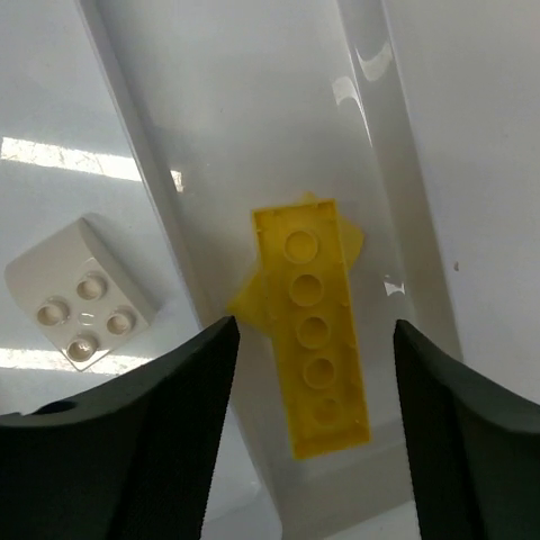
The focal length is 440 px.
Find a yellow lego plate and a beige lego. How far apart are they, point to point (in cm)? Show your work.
Yellow lego plate: at (311, 326), depth ~ 16.3 cm
Beige lego: at (80, 304), depth ~ 15.9 cm
Offset across the image ~ 8.4 cm
Depth offset = 16.3 - 15.9 = 0.4 cm
Distance = sqrt(offset across the image**2 + depth offset**2) = sqrt(8.4**2 + 0.4**2) = 8.4 cm
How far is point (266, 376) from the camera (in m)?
0.198
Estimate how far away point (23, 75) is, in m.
0.155
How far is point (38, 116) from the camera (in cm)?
15.8
